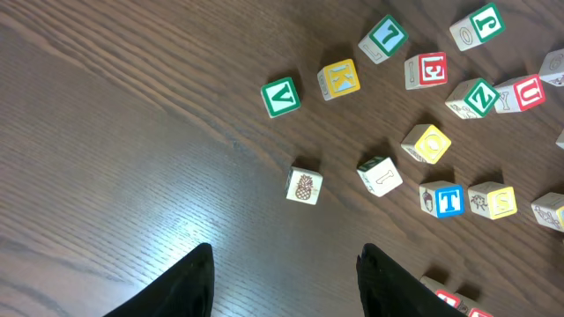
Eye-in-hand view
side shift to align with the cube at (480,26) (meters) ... right: 0.19
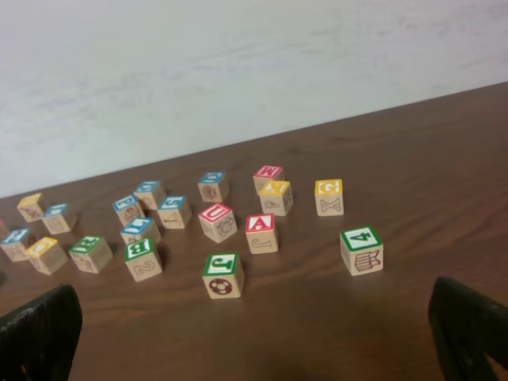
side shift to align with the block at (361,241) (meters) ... right: 0.10
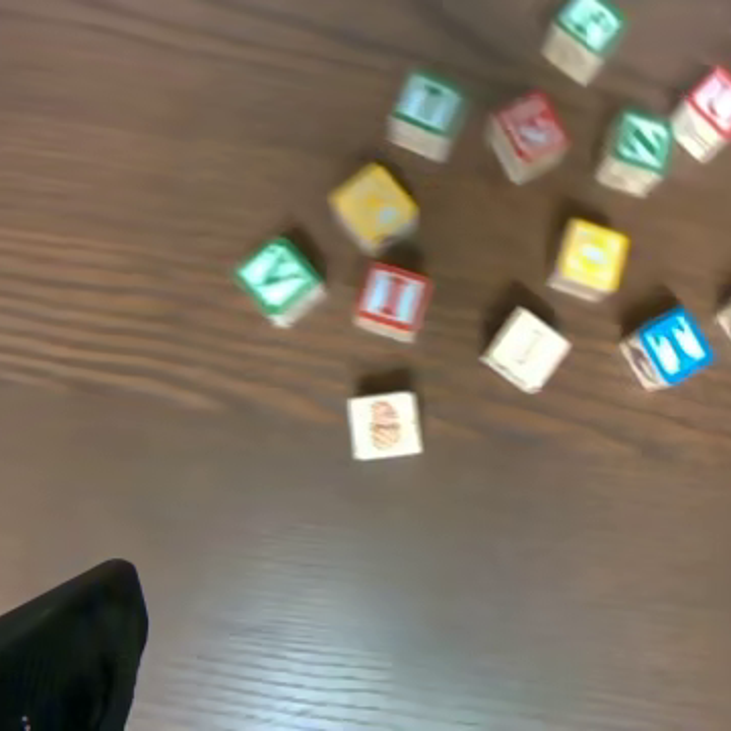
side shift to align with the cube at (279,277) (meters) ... left: 0.09
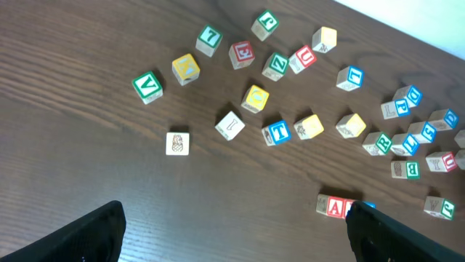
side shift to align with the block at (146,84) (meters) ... left: 0.12
